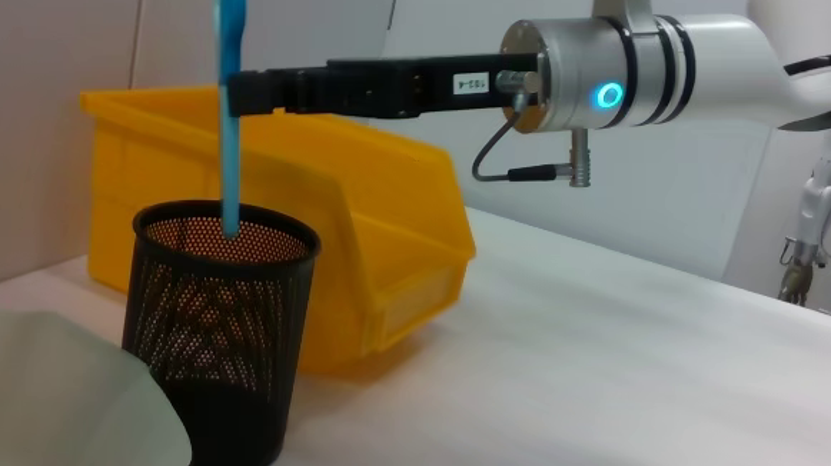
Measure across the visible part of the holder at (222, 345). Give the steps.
Real size ~ 7.6 cm
Edge pixels: (124, 335), (299, 352)
Size in pixels = sqrt((299 - 124)**2 + (352 - 335)**2) = 176 px
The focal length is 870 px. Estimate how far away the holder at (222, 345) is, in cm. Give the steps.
Depth = focal length * real size / size in pixels = 870 * 7.6 / 176 = 37.6 cm
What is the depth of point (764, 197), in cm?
245.3
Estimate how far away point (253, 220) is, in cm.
42.7
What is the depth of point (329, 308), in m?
0.470
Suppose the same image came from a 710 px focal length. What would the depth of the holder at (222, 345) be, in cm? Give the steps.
Depth = focal length * real size / size in pixels = 710 * 7.6 / 176 = 30.7 cm
